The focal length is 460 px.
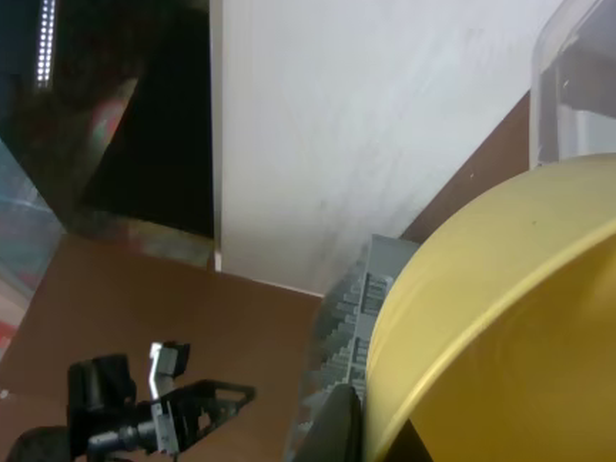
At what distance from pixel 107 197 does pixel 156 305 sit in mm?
317

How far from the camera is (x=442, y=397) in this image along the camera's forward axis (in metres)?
0.124

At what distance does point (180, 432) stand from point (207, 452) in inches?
25.15

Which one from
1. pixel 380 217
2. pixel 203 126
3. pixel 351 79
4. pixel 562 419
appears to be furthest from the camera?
pixel 380 217

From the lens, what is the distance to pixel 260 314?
1288 mm

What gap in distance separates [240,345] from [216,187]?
0.503m

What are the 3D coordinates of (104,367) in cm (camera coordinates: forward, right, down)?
(63.3, -26.2, 17.8)

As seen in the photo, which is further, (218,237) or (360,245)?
(218,237)

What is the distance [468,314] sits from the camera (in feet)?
0.214

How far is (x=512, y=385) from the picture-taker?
130 millimetres

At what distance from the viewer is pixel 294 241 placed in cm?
106.4

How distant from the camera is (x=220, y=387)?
0.668 m

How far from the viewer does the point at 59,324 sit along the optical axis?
4.024 feet

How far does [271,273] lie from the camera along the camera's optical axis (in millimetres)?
1266

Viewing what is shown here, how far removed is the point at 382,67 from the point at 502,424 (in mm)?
495

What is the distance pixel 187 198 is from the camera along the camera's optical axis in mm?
1027

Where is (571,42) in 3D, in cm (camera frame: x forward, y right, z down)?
(29.0, 17.5, -12.6)

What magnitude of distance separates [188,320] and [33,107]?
0.613m

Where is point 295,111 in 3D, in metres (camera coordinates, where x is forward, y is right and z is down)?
(0.665, -0.015, -0.169)

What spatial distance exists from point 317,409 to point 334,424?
3.255 feet

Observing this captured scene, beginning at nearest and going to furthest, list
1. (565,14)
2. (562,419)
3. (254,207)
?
(562,419) < (565,14) < (254,207)

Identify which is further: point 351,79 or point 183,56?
point 183,56

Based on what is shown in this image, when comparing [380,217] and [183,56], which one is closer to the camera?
[183,56]
